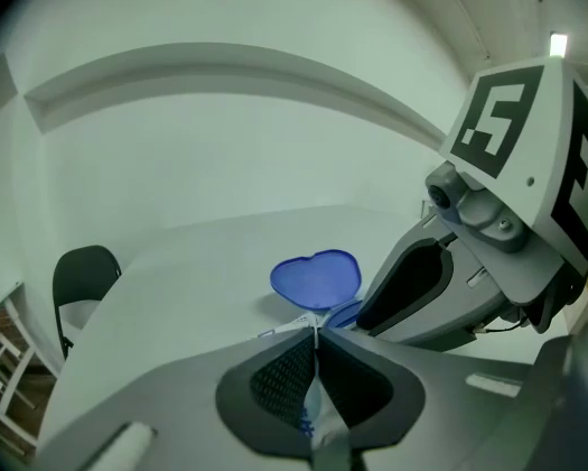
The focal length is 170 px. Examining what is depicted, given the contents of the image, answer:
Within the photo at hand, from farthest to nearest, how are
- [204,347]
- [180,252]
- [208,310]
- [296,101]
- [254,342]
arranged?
[296,101], [180,252], [208,310], [204,347], [254,342]

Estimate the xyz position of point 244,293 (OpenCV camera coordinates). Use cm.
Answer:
(-6.8, 7.7, 22.0)

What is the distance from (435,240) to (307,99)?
0.954 meters

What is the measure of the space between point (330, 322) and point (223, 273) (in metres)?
0.209

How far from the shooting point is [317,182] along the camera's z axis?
893 mm

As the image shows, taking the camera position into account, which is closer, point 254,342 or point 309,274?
point 254,342

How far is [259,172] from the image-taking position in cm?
75.3

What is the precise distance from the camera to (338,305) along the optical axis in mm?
143

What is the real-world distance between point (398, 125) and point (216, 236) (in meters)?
1.448

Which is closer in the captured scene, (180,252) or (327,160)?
(180,252)

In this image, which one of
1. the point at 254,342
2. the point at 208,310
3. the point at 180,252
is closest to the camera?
the point at 254,342

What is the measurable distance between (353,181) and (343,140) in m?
0.253

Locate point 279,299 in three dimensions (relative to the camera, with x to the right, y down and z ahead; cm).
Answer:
(-1.9, 8.0, 20.3)

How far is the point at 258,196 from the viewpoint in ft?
2.561

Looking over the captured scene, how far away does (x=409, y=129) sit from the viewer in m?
1.107

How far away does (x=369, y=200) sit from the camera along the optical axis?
110.0 centimetres

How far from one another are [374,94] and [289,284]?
1.210m

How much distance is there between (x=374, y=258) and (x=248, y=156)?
67.6cm

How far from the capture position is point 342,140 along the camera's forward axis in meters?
0.886

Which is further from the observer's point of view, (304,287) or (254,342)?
(304,287)

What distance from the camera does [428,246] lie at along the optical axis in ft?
0.322

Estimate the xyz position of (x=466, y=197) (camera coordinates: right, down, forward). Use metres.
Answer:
(0.095, -0.023, 0.065)

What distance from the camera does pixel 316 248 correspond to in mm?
354
